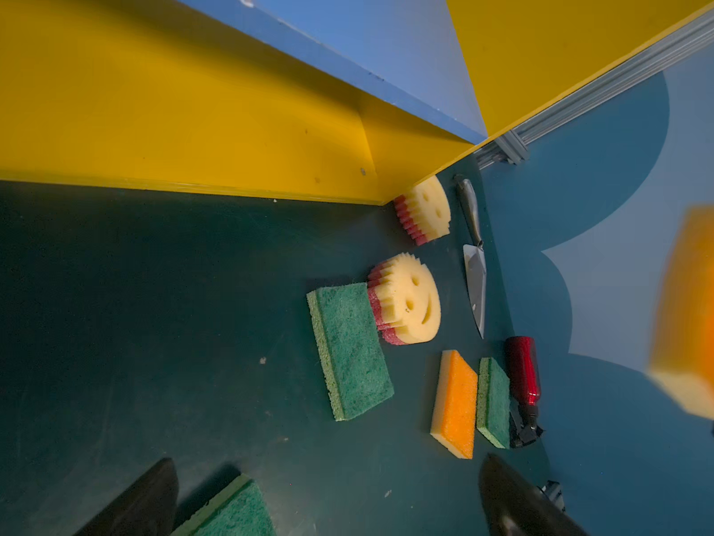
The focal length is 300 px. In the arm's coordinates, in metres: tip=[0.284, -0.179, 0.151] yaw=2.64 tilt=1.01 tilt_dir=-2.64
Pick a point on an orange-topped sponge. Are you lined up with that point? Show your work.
Orange-topped sponge: at (452, 429)
Spot straight below the gripper: (180, 442)
Gap right in the image ≈ 0.313 m
Gap up in the image ≈ -0.004 m
Image right, in the arm's axes = (cos(yaw), sin(yaw)) = (cos(2.64), sin(2.64)) = (-0.877, 0.481)
Image up, in the arm's axes = (-sin(yaw), cos(yaw)) = (-0.481, -0.877)
Move = gap right × image right + gap up × image up = 0.313 × (-0.877, 0.481) + (-0.004) × (-0.481, -0.877) = (-0.273, 0.154) m
New position = tip + move = (0.284, -0.179) + (-0.273, 0.154) = (0.011, -0.025) m
Distance to move = √((-0.273)² + 0.154²) = 0.313 m
Lined up (within 0.02 m)? 0.313 ≥ 0.02, so no
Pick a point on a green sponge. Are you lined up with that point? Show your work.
Green sponge: at (359, 386)
Spot straight below the gripper: (180, 442)
Gap right in the image ≈ 0.147 m
Gap up in the image ≈ 0.037 m
Image right, in the arm's axes = (cos(yaw), sin(yaw)) = (cos(2.64), sin(2.64)) = (-0.877, 0.481)
Image up, in the arm's axes = (-sin(yaw), cos(yaw)) = (-0.481, -0.877)
Move = gap right × image right + gap up × image up = 0.147 × (-0.877, 0.481) + 0.037 × (-0.481, -0.877) = (-0.147, 0.038) m
New position = tip + move = (0.284, -0.179) + (-0.147, 0.038) = (0.137, -0.141) m
Distance to move = √((-0.147)² + 0.038²) = 0.152 m
Lined up (within 0.02 m)? 0.152 ≥ 0.02, so no
